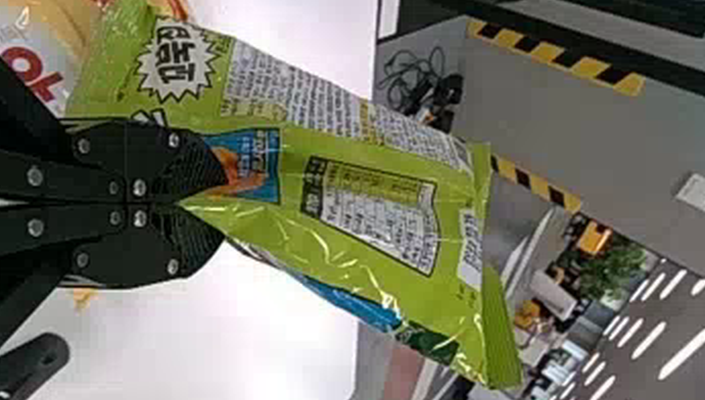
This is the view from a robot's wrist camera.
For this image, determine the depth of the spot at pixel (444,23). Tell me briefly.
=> The estimated depth of the spot at pixel (444,23) from the camera is 191.1 centimetres.
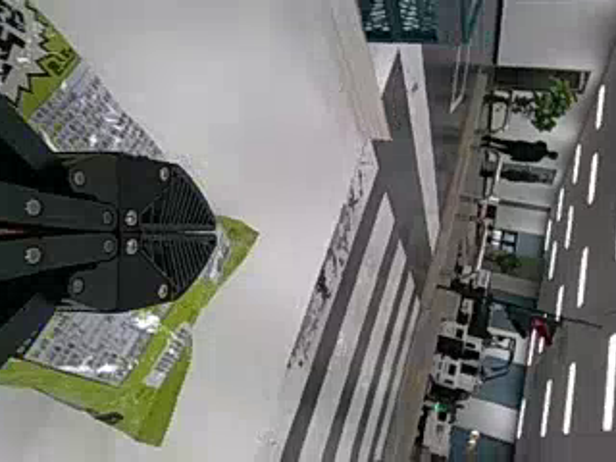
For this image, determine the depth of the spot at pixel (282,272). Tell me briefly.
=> The estimated depth of the spot at pixel (282,272) from the camera is 51.3 centimetres.
